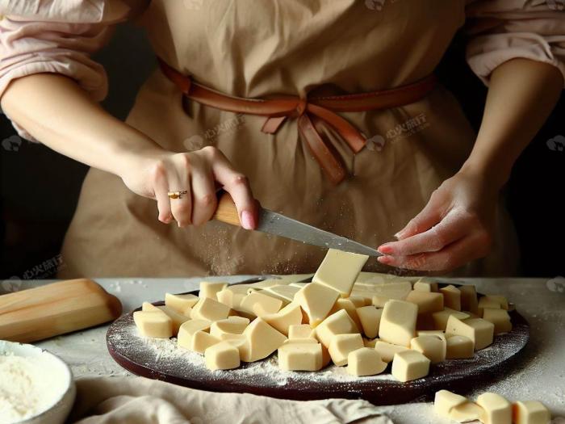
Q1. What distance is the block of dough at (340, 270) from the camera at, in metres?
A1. about 1.34 metres

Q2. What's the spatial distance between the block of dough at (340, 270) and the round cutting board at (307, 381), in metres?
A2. about 0.16 metres

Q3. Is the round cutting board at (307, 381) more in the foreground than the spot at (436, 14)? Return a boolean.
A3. true

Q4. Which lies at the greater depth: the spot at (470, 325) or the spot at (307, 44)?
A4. the spot at (307, 44)

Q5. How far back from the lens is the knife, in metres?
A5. about 1.29 metres

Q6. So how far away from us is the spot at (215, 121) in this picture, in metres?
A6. about 1.58 metres

